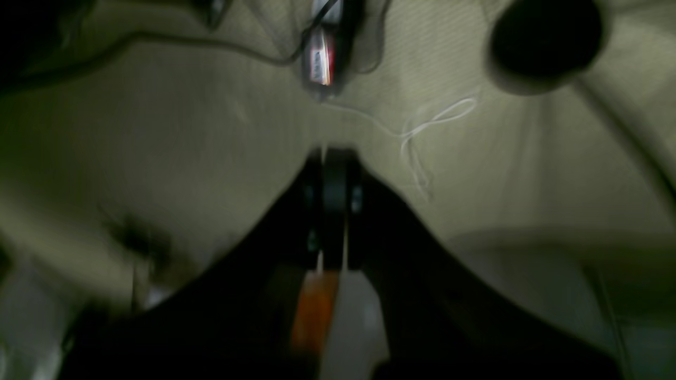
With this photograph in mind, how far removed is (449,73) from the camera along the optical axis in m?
0.161

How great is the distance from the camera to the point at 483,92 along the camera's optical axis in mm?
164

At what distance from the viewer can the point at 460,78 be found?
162 millimetres

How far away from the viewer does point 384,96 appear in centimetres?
17.6

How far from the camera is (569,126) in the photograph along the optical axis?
0.166m

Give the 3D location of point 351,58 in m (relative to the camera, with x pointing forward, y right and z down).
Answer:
(0.166, 0.008, -0.076)

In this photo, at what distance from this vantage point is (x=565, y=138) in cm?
17.0

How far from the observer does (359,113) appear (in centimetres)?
18.6

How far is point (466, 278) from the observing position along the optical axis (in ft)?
0.202

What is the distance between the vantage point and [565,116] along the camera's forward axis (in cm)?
16.3
